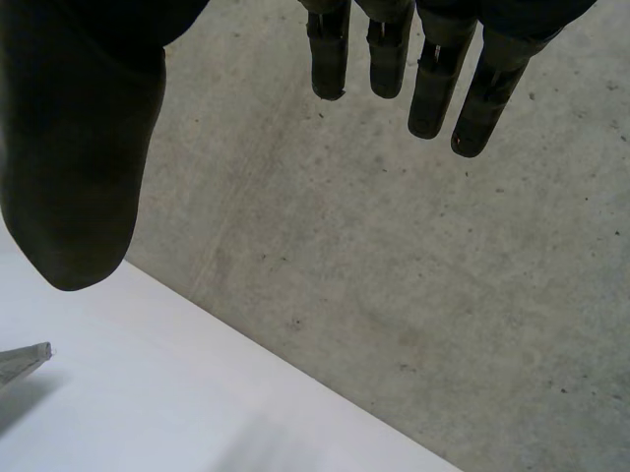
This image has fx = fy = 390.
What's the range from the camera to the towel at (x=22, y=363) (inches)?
13.9 inches
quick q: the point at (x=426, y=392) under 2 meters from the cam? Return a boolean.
True
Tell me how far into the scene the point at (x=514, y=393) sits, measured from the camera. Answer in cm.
62.4 centimeters
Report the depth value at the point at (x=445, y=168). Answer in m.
0.629 meters
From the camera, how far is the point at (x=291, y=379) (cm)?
66.5 centimeters
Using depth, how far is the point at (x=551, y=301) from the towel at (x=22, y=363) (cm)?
68.8 centimeters
